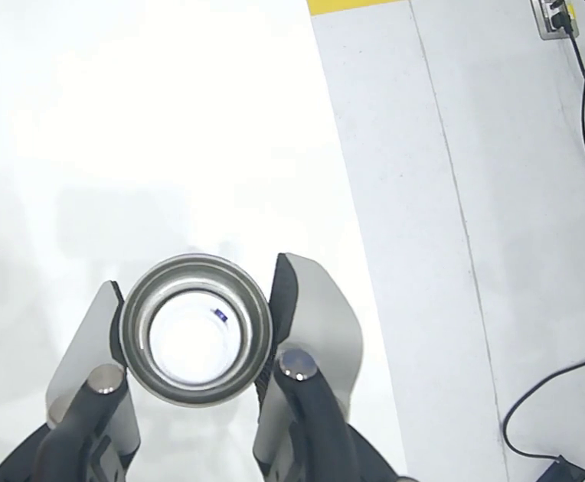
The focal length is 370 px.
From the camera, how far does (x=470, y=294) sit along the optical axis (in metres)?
0.902

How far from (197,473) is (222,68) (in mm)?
216

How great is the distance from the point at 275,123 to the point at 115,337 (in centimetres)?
14.5

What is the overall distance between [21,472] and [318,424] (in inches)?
2.41

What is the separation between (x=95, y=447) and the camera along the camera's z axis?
0.216 ft

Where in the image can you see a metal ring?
(135, 343)

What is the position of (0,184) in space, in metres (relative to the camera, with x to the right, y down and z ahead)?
(-0.151, -0.029, 0.167)

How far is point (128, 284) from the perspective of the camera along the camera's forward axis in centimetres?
18.0

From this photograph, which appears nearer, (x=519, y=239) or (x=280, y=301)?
(x=280, y=301)

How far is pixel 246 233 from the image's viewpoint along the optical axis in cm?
19.6

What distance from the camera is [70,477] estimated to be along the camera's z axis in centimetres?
5.6

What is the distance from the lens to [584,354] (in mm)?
951

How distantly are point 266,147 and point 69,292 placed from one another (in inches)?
5.08

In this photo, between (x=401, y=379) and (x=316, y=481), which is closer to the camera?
(x=316, y=481)

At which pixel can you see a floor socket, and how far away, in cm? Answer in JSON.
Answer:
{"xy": [552, 17], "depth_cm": 102.9}

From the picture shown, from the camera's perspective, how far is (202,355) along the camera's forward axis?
0.091m

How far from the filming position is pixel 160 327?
0.296 ft

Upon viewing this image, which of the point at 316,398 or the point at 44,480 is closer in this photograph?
the point at 44,480

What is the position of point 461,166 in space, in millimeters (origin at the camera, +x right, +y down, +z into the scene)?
(371, -159, 929)
